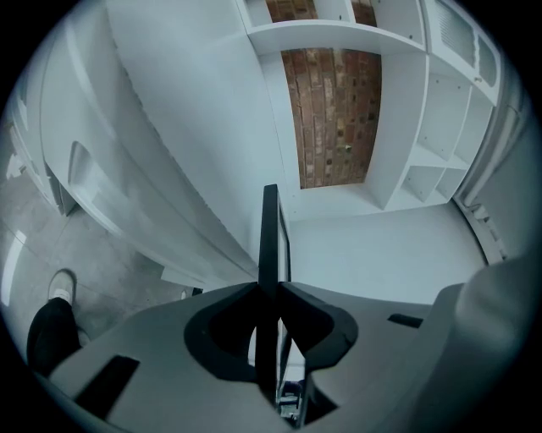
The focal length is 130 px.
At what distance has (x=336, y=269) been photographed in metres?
0.571

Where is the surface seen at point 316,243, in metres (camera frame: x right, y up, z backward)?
(0.231, -0.132, -0.621)

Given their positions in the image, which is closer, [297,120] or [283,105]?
[283,105]

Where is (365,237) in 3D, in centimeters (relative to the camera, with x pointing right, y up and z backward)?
(49.7, -10.5, -58.0)

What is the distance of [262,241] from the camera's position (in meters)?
0.117

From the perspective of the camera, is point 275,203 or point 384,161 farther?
point 384,161

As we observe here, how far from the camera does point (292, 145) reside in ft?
1.873

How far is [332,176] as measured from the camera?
808 mm

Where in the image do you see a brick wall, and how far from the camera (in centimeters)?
(331, 111), 49.1 centimeters

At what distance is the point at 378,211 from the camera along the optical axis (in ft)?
1.891

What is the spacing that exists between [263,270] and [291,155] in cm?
62.7

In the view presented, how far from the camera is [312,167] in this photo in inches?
30.32

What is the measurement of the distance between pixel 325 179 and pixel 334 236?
427 millimetres

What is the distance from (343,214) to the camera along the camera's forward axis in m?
0.622

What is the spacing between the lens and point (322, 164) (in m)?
0.743

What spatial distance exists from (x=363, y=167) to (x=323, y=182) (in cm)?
29.4

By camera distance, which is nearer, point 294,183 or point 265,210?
point 265,210

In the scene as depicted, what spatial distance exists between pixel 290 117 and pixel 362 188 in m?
0.604
